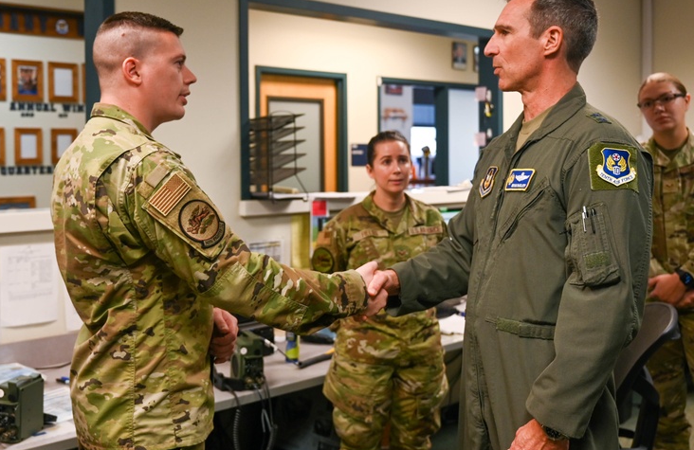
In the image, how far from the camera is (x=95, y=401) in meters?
1.68

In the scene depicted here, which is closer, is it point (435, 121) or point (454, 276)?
point (454, 276)

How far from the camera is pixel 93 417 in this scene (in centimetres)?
169

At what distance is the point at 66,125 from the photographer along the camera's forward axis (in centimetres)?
480

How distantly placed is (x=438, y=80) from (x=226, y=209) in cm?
389

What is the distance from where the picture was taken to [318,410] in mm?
3434

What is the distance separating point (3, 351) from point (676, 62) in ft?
15.5

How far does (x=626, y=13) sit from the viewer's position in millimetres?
5274

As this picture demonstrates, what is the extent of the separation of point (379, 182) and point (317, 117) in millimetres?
3196

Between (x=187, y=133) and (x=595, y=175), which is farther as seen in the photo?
(x=187, y=133)

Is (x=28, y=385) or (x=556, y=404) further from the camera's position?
(x=28, y=385)

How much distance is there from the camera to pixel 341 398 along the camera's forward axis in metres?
2.72

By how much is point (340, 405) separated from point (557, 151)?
145 cm

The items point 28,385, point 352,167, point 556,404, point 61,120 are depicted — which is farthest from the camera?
point 352,167

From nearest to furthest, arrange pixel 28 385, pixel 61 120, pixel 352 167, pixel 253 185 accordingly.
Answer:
pixel 28 385 < pixel 253 185 < pixel 61 120 < pixel 352 167

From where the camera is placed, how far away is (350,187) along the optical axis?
6.06 meters

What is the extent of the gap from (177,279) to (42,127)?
3438 mm

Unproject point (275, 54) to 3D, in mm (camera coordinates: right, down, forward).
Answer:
(-531, -1267, 5595)

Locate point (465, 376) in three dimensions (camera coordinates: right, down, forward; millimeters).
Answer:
(269, 345, 1738)

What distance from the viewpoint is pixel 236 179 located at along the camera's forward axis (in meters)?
3.25

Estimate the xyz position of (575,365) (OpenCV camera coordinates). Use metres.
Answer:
(0.44, 0.27, 1.48)

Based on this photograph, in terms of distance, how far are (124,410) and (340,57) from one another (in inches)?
183

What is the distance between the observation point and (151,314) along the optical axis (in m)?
1.67
